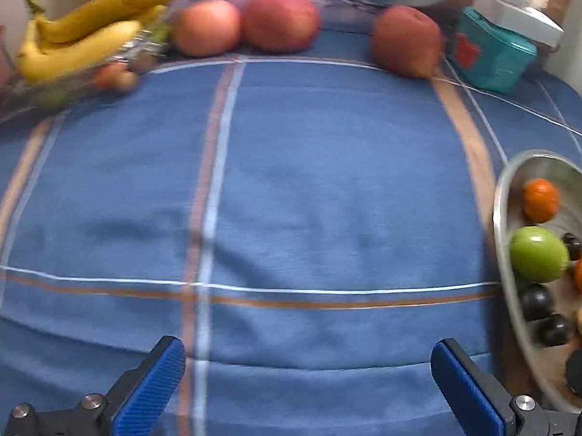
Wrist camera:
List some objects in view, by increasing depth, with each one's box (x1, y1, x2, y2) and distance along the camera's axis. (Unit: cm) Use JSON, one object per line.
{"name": "green apple", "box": [509, 226, 569, 283], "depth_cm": 15.6}
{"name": "red apple", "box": [371, 5, 443, 79], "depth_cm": 21.1}
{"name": "small brown fruit", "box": [113, 71, 139, 93], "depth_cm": 21.2}
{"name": "teal plastic container", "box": [451, 7, 537, 93], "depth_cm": 22.1}

